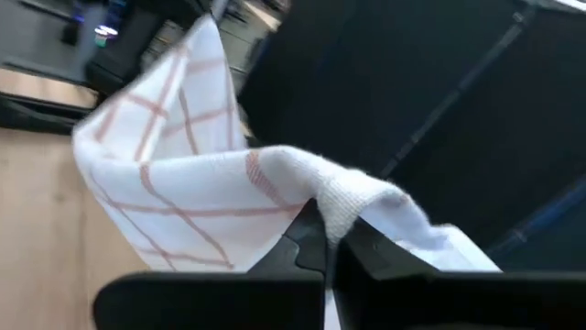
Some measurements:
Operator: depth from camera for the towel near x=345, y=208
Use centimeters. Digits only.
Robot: 8.8
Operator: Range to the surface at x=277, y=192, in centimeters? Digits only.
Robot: 12.5
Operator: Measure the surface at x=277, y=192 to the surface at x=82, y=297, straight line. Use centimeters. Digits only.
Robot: 36.5
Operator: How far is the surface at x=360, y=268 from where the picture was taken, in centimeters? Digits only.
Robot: 6.3
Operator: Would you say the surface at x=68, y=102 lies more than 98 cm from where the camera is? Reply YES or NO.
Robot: NO
